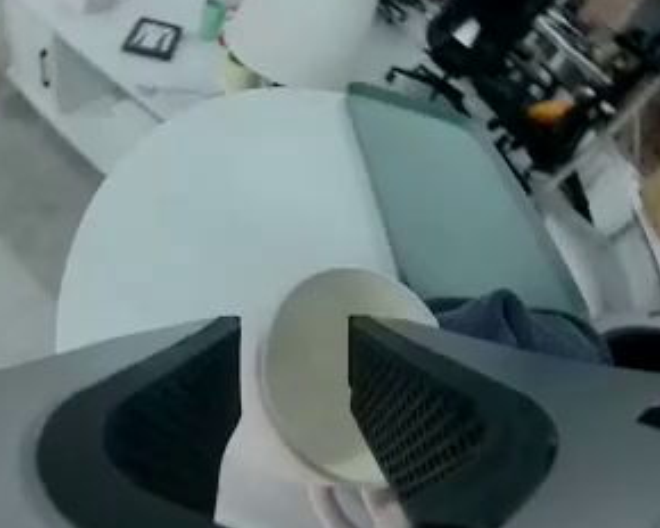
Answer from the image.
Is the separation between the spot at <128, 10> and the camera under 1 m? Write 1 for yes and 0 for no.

1

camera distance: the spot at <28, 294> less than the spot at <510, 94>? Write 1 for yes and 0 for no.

1

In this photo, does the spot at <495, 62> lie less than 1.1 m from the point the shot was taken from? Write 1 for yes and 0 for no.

0

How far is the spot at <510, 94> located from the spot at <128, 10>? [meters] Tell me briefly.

Approximately 1.532 m.

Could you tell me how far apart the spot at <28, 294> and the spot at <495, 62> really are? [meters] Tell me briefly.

It's about 2.063 m.

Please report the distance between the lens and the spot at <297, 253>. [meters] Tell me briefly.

Roughly 0.256 m from the viewpoint.

